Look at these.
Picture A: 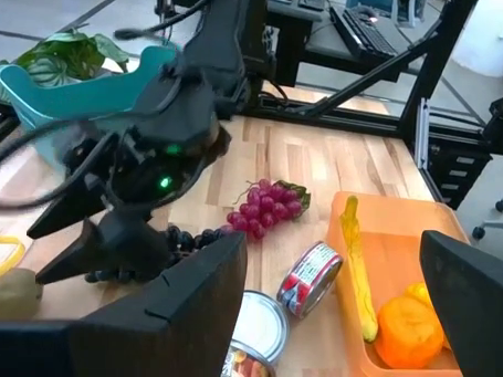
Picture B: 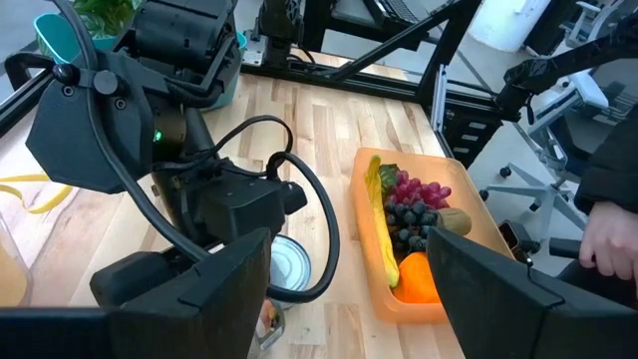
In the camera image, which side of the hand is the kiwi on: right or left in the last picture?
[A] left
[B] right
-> [B] right
